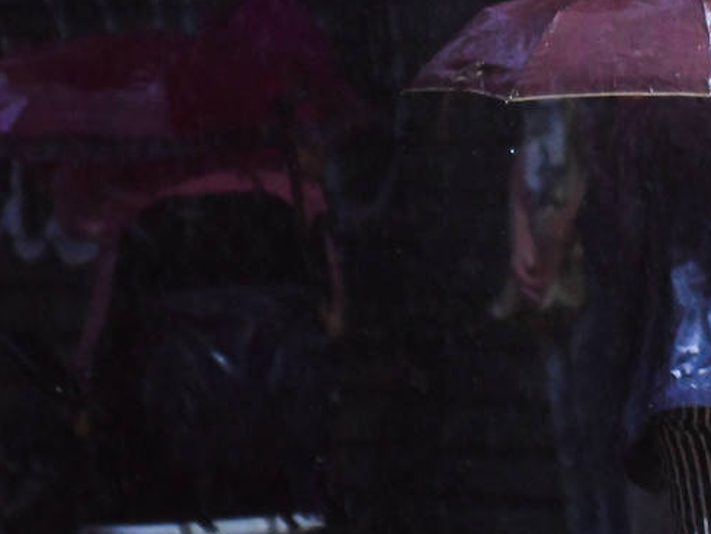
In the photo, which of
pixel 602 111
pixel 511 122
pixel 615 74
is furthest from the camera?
pixel 511 122

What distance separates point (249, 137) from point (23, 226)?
6670 millimetres

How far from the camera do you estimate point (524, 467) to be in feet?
67.0

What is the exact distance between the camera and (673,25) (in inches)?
503

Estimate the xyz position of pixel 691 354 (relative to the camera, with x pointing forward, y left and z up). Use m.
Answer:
(12.98, -0.72, -0.19)

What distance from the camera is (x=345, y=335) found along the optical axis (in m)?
21.0

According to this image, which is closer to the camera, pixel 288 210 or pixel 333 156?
pixel 288 210

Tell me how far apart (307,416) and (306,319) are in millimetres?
271

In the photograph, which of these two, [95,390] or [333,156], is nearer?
[95,390]

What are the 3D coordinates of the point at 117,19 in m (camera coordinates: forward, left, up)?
(23.07, 0.91, 0.94)

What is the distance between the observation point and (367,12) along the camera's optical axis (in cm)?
2125

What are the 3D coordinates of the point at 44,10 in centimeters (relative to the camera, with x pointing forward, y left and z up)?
(2363, 121, 100)

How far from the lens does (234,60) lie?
16.9 meters

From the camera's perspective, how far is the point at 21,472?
1683 centimetres

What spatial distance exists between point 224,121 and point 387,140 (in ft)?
14.1

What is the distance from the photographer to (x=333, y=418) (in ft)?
55.3

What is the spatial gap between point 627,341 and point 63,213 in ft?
15.1

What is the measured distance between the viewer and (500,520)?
20604 mm

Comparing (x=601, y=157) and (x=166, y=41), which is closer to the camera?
(x=601, y=157)

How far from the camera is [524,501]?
20461 mm

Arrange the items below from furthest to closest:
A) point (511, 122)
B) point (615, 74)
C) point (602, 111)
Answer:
point (511, 122), point (602, 111), point (615, 74)

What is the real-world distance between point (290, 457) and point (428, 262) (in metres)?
4.25

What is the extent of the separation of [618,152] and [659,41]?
3.02ft
